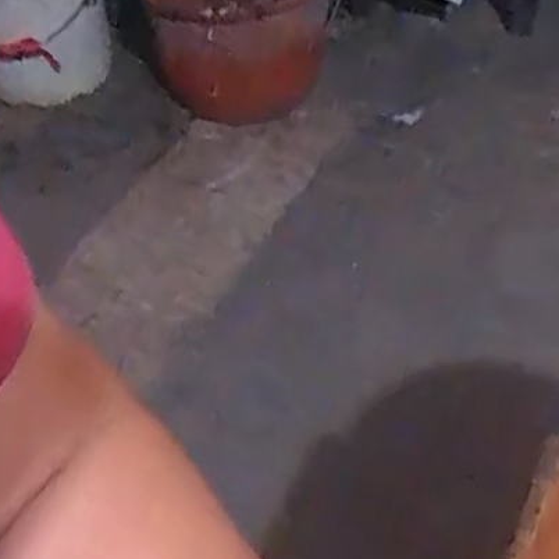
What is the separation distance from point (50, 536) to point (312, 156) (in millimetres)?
1145

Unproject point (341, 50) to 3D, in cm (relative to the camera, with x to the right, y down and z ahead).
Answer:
(11.1, -41.0, 156.4)

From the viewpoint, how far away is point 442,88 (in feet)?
4.712

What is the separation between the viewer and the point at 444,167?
138.0 cm

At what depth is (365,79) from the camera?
4.896 ft

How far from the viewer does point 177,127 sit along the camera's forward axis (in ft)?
4.910

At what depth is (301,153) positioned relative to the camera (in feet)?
4.611

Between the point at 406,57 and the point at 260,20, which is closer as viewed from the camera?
the point at 260,20

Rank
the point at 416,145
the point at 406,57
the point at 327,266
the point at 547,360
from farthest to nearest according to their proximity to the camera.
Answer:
1. the point at 406,57
2. the point at 416,145
3. the point at 327,266
4. the point at 547,360

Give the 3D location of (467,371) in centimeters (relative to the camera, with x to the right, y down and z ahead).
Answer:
(23.6, 11.6, 110.6)

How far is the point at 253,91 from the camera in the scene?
1421 millimetres

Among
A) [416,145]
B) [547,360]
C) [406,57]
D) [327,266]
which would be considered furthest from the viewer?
[406,57]

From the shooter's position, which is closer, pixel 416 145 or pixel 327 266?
pixel 327 266

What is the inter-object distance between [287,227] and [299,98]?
0.217 metres

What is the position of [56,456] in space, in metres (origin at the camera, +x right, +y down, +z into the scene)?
(-0.082, 0.065, 0.320)

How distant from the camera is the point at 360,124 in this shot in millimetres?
1408

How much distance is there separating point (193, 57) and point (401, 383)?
656 millimetres

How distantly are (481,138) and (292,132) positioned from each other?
30.2 centimetres

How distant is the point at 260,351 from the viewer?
1.217 metres

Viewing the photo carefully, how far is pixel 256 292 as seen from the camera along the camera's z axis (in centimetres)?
122.4

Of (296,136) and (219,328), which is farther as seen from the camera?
(296,136)

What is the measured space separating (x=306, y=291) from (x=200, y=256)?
17.2 centimetres

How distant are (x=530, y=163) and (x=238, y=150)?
18.22 inches
